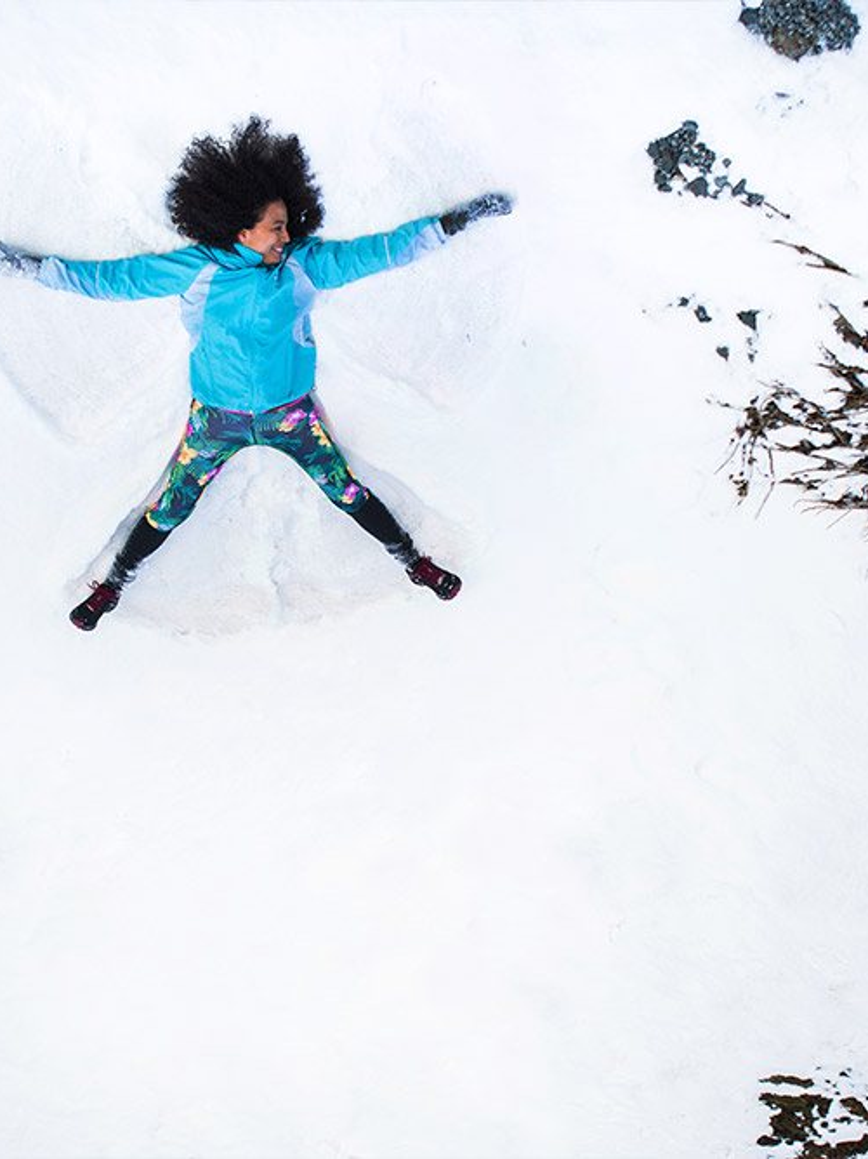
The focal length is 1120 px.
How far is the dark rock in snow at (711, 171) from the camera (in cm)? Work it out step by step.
Endpoints: (687, 120), (768, 207)
Physical span ≈ 33.4 cm
Apparent span = √((768 - 687)² + (207 - 120)²) = 119 px
Depth = focal length × physical span / apparent span = 1120 × 33.4 / 119 = 314.4 cm
